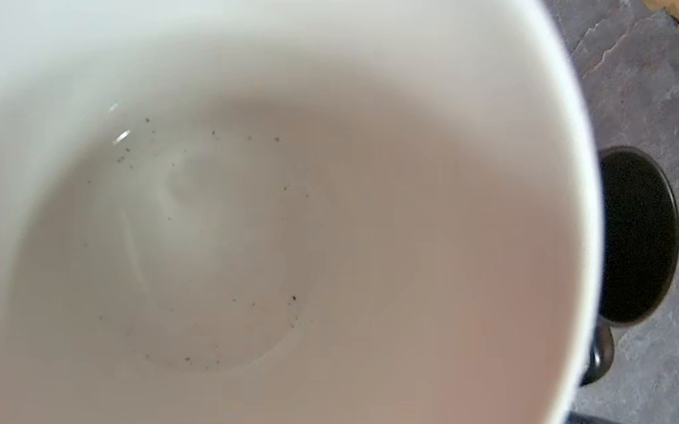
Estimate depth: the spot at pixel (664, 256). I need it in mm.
Approximately 268 millimetres.

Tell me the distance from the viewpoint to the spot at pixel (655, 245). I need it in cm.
Approximately 27.2 centimetres.

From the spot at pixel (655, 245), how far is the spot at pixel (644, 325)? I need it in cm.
Approximately 18.4 centimetres.

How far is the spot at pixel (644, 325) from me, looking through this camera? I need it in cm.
Approximately 41.7 centimetres.

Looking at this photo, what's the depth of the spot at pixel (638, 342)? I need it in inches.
Approximately 16.3 inches.

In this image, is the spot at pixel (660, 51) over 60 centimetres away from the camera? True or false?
False.

